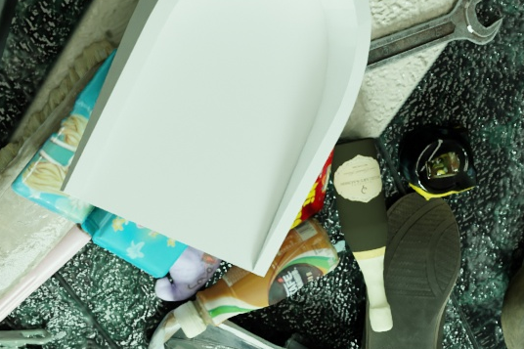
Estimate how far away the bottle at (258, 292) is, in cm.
87.3
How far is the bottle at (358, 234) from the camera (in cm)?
85.5
